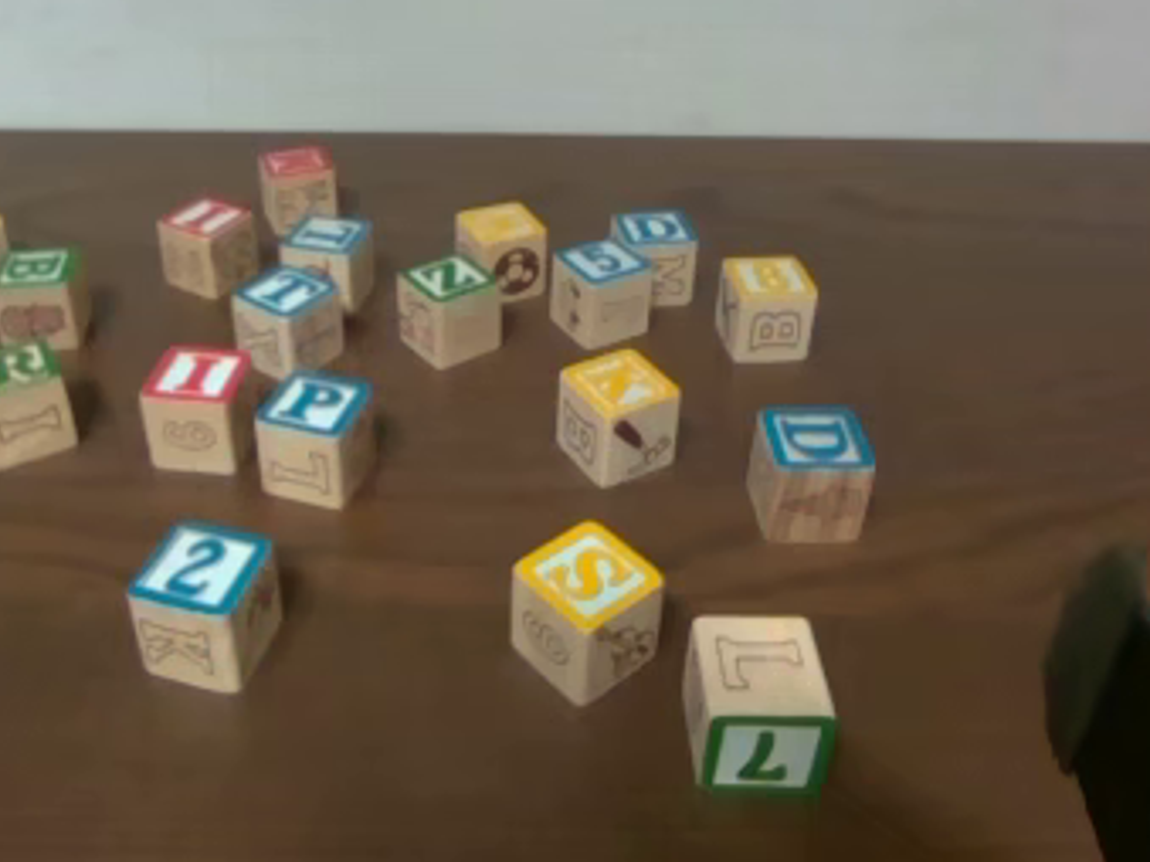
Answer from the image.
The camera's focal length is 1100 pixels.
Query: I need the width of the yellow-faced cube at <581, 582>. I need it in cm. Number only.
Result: 4.0
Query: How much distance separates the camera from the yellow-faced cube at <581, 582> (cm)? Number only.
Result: 28.2
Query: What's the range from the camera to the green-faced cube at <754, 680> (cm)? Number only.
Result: 25.9
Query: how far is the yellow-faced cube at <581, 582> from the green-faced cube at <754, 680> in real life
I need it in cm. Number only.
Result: 4.8
